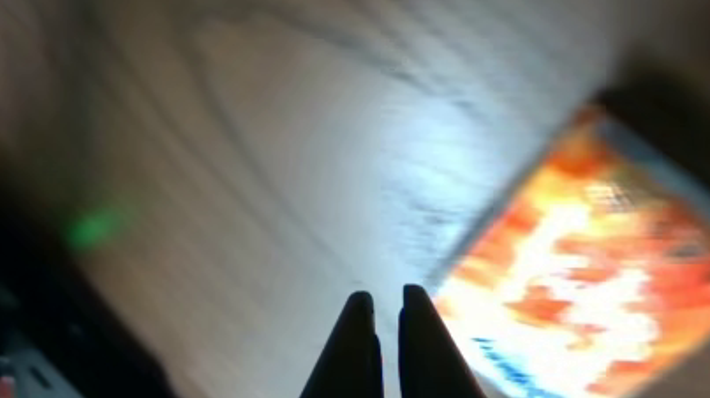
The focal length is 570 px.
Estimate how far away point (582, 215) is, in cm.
13.3
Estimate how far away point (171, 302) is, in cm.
24.9
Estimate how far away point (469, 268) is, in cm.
15.1
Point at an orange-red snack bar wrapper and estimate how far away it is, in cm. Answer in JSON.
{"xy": [617, 265], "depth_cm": 13.3}
